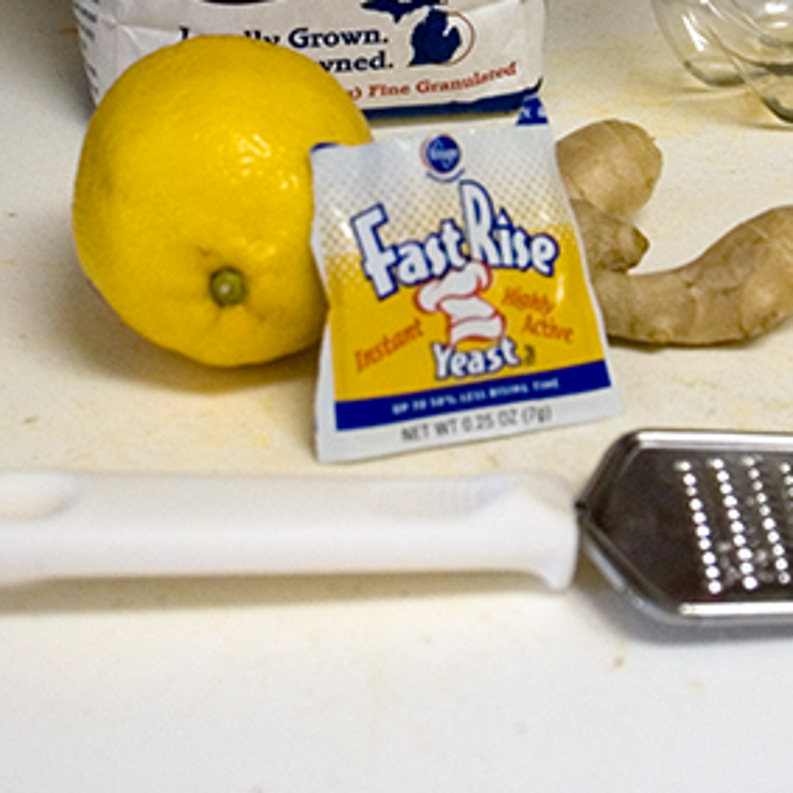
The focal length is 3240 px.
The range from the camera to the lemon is 0.761 m.
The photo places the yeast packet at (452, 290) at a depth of 0.758 m.
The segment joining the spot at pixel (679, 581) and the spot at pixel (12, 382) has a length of 0.186 m.
